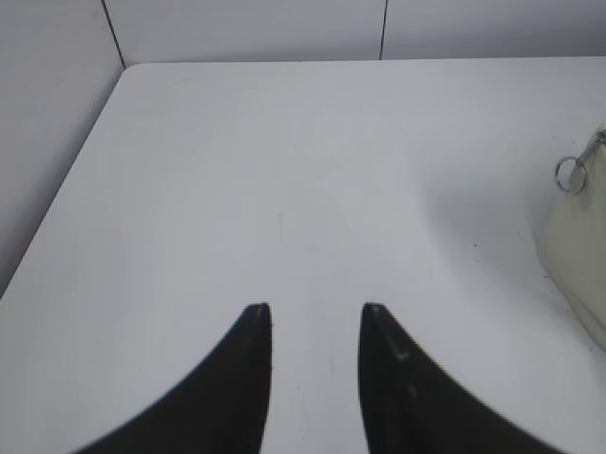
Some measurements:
Q: Let me know the depth of the spot at pixel (160, 22). A rough figure will do.
A: 65 centimetres
Q: In this image, which is closer: the spot at pixel (220, 403) or the spot at pixel (571, 19)?
A: The spot at pixel (220, 403)
Q: Estimate the distance that separates the spot at pixel (571, 19) and the spot at pixel (38, 145). A rough figure will do.
A: 72 centimetres
Q: Depth reading at the spot at pixel (311, 87)? A rough figure will do.
A: 63 centimetres
Q: What's the distance from my viewpoint to the spot at pixel (145, 334)? A rough figure will do.
A: 39 centimetres
